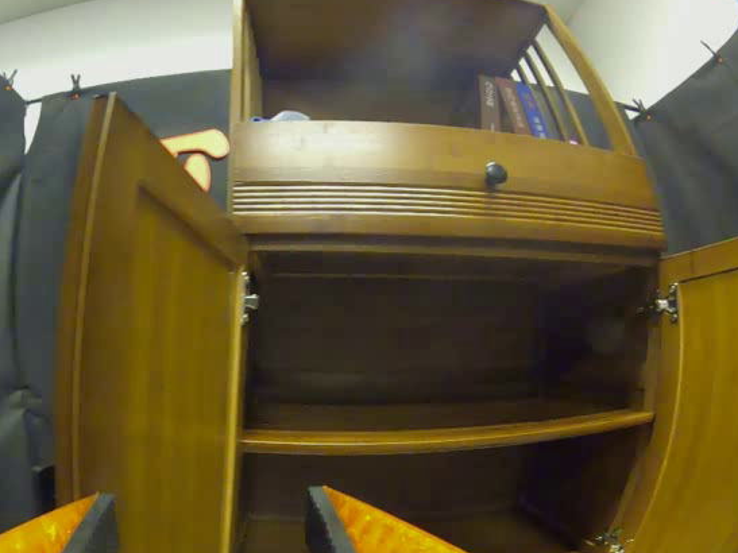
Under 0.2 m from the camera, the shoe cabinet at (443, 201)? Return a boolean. False
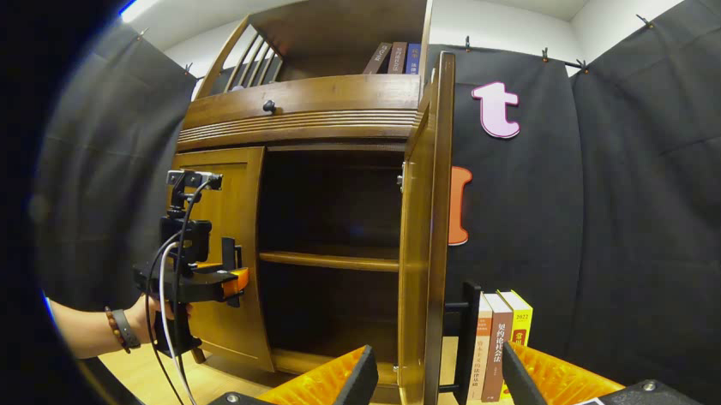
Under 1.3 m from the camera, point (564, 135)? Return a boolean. True
